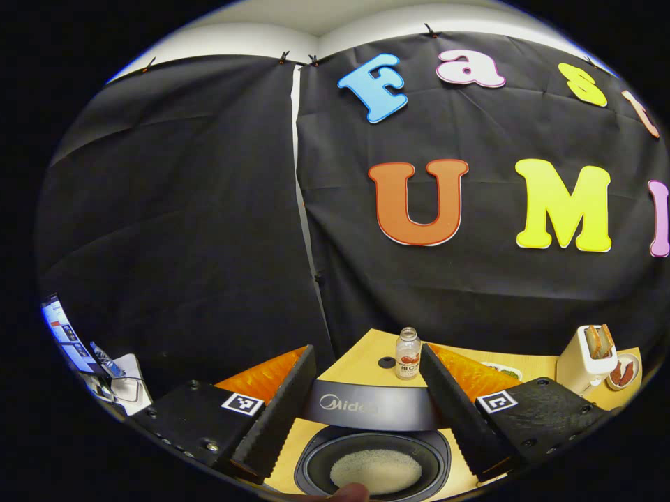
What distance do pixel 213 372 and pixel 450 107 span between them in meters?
1.35

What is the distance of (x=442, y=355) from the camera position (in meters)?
0.11

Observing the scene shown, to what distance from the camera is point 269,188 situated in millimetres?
738

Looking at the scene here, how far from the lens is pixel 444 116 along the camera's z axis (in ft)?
1.60

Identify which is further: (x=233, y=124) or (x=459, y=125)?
(x=233, y=124)

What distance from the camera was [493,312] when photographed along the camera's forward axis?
495 mm

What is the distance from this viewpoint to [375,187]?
2.158 ft

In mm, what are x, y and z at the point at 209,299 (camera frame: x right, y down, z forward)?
(-440, 183, 661)

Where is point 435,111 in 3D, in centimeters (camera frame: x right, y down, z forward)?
(28.1, -48.8, 49.9)

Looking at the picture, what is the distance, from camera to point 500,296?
47.7cm

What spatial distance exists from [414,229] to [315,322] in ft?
2.00

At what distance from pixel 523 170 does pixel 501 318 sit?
1.596ft

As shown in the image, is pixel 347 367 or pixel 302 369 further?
pixel 347 367

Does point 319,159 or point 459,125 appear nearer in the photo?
point 459,125

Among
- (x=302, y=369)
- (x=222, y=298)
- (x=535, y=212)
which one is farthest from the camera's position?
(x=222, y=298)

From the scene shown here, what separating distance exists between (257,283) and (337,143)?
2.071ft

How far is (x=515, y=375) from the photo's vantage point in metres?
0.32

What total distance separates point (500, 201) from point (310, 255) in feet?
2.29

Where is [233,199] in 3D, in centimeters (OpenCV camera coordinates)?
(-34.5, -19.1, 67.2)

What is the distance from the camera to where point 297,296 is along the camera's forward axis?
85.2 centimetres

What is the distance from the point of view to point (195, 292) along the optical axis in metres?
0.63

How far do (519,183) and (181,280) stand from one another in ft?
3.45

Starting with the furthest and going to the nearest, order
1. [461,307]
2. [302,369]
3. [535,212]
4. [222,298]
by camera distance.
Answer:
[222,298] > [461,307] > [535,212] > [302,369]
